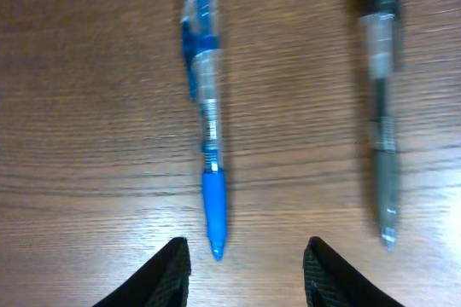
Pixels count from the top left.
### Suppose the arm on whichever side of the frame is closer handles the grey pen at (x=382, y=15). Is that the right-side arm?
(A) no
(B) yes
(B)

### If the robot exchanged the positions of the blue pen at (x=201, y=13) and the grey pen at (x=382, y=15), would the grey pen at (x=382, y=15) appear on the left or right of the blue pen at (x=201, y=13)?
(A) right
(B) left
(B)

